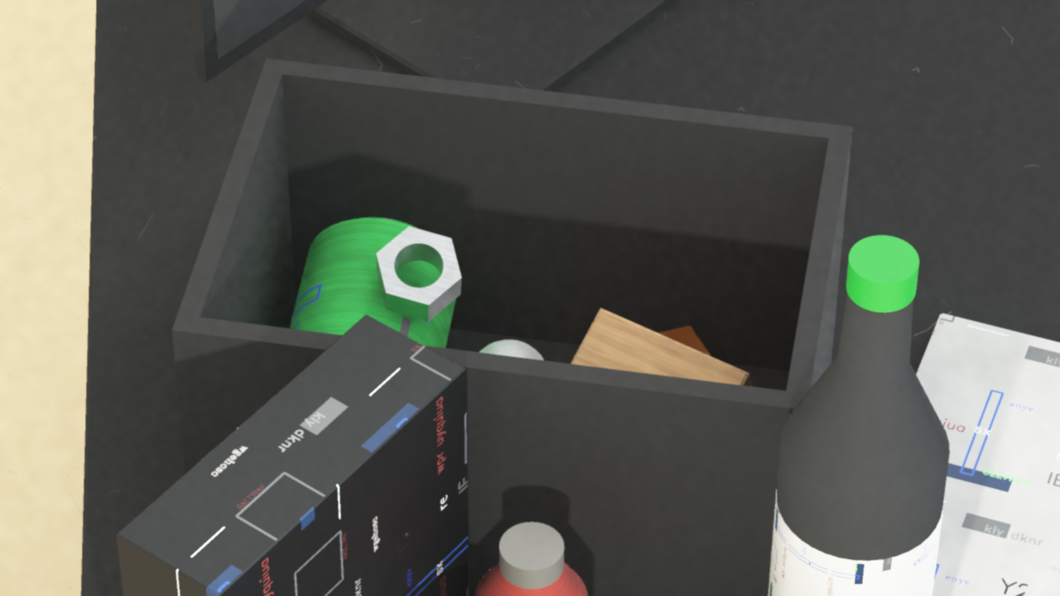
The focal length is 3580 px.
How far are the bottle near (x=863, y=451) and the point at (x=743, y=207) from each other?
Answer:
0.28 m.
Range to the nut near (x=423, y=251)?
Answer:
1.79 m.
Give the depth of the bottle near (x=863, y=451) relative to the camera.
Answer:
1.57 m.
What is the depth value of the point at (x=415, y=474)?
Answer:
1.63 m.
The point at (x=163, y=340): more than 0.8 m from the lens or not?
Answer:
Yes.
